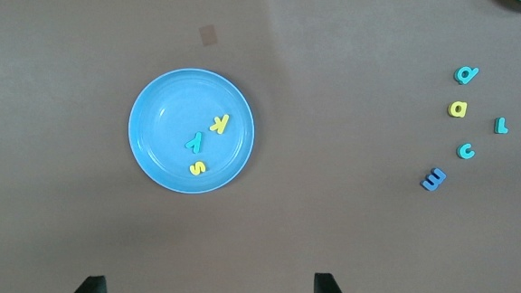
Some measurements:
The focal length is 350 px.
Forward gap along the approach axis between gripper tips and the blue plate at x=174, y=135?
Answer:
Roughly 41.4 centimeters ahead of the tips.
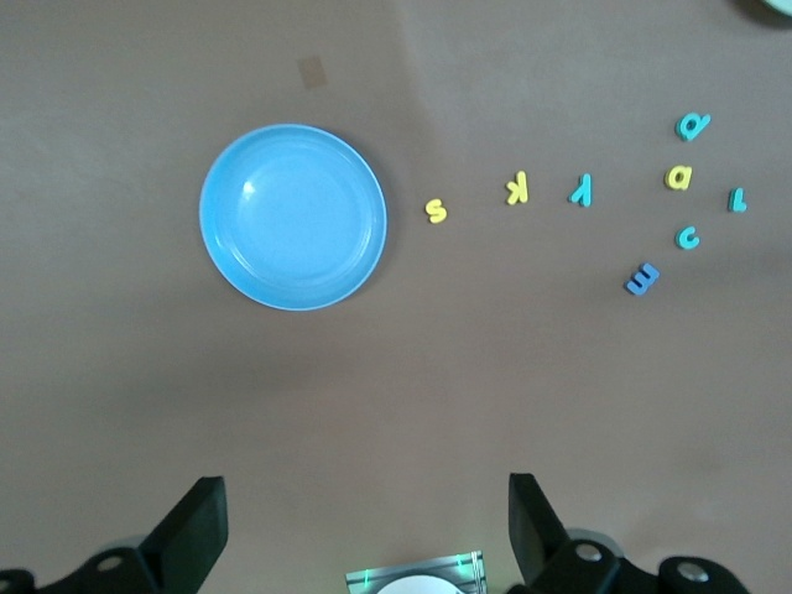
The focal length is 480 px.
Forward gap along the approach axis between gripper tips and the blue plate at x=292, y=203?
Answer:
Roughly 37.5 centimeters ahead of the tips.
